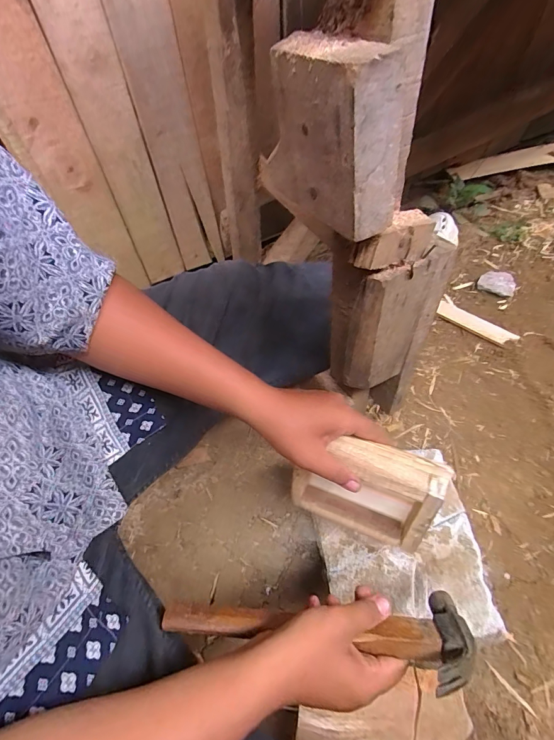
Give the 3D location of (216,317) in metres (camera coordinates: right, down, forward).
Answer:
(-0.080, -0.068, 0.479)

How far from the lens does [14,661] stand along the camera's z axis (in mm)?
266

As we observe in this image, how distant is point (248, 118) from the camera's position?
511mm

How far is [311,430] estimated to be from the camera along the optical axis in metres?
0.362

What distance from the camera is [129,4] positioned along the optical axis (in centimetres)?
49.7

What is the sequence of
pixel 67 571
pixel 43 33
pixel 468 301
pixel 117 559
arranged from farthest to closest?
pixel 468 301
pixel 43 33
pixel 117 559
pixel 67 571

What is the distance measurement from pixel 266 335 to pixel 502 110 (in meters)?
0.888

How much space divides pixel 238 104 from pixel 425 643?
65.1 centimetres

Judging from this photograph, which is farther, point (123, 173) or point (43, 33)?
point (123, 173)

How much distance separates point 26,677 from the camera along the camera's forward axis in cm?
26.7

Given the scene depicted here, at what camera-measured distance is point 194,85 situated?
2.012ft

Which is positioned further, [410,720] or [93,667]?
[410,720]

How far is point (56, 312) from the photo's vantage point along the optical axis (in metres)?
0.293

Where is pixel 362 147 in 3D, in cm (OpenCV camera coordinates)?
(5.9, -15.3, 25.0)

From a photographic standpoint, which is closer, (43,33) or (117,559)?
(117,559)

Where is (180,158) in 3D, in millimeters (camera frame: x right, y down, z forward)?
(-183, -402, 691)

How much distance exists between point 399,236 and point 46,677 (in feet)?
1.498

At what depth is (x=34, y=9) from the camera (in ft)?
1.491

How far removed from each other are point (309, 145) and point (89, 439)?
0.329 metres

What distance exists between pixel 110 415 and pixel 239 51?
1.477ft

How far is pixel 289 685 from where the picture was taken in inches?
10.70

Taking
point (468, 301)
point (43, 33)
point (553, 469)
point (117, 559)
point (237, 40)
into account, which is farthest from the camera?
point (468, 301)

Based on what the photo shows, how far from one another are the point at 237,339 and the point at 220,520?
0.296m
